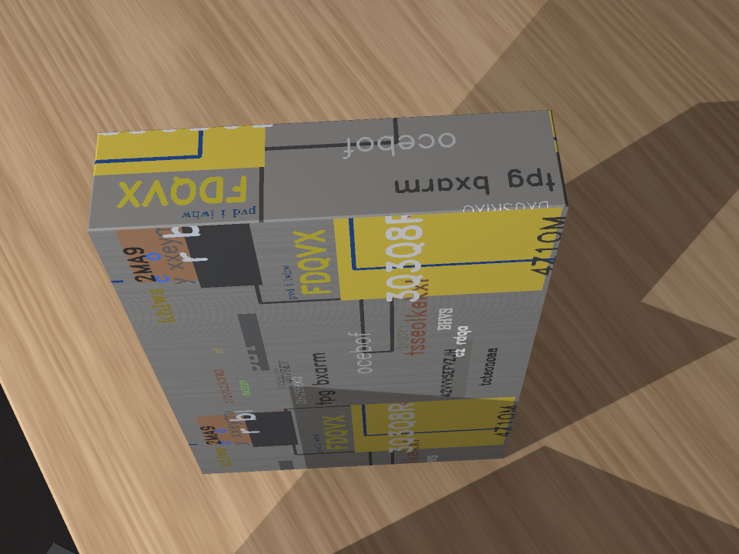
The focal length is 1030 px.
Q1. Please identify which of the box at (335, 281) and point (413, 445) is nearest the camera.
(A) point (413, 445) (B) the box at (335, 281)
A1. (B) the box at (335, 281)

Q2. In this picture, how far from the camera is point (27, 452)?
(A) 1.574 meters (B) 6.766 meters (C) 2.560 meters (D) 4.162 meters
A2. (A) 1.574 meters

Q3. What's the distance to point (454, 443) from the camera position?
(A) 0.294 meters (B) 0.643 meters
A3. (B) 0.643 meters

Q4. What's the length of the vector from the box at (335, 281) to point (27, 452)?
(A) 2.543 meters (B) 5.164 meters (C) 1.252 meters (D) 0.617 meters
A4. (C) 1.252 meters

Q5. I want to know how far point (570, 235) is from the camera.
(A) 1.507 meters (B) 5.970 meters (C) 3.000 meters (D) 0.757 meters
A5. (D) 0.757 meters

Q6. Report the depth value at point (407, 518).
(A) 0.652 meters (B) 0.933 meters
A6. (A) 0.652 meters

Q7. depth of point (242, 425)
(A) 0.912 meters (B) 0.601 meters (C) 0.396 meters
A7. (B) 0.601 meters

